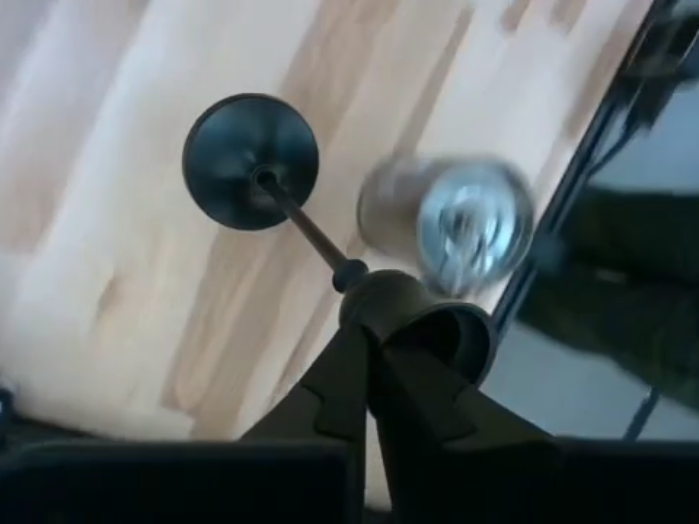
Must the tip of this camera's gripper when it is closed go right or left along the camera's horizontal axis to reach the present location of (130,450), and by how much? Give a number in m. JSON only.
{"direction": "left", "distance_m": 0.021}

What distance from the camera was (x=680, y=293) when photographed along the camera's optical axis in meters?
0.815

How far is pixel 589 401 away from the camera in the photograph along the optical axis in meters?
1.560

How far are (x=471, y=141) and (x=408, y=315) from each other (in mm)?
282

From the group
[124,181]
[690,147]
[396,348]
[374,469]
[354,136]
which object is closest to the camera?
[396,348]

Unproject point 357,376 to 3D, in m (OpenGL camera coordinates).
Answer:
(0.001, -0.019, -0.077)

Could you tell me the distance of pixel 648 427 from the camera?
1670 mm

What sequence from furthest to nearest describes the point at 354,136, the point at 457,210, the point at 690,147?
the point at 690,147
the point at 354,136
the point at 457,210

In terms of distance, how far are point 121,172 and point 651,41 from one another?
39.4 cm

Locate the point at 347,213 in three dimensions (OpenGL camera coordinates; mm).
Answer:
(-2, 34, -334)

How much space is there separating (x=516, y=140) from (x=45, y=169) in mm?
323

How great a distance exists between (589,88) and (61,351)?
0.428m

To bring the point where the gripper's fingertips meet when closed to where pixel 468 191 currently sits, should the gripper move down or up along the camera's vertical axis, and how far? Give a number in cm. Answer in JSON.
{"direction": "up", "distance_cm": 5.9}

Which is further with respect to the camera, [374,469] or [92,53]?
[374,469]

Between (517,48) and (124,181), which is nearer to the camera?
(124,181)

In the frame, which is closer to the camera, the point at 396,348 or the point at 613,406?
the point at 396,348

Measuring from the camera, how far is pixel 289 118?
225 mm

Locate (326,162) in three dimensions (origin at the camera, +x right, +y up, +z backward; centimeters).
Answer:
(-1.6, 6.8, -32.2)

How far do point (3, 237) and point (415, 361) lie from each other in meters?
0.287

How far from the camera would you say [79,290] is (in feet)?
0.944

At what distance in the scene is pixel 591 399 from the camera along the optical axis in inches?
61.62

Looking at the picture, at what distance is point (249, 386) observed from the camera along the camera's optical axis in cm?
33.8

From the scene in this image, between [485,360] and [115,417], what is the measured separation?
28.5 cm

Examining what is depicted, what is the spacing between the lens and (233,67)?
290 millimetres

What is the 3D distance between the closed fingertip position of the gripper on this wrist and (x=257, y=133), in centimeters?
14.3

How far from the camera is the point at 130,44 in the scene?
0.883 ft

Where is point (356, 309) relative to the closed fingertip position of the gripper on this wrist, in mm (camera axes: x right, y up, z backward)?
(-3, 9, -4)
